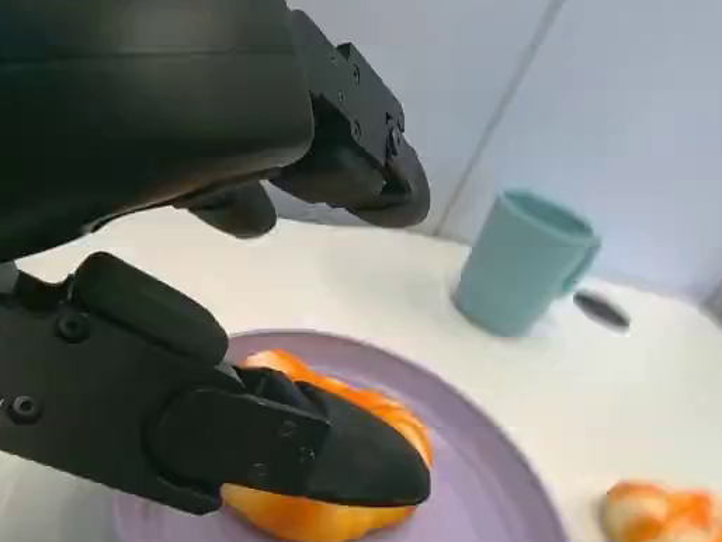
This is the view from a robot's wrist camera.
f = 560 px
- is the teal mug less than 5 cm across
- Nope
- Is it left or right that the teal mug needs to move in order to be horizontally centred in the image?
- Left
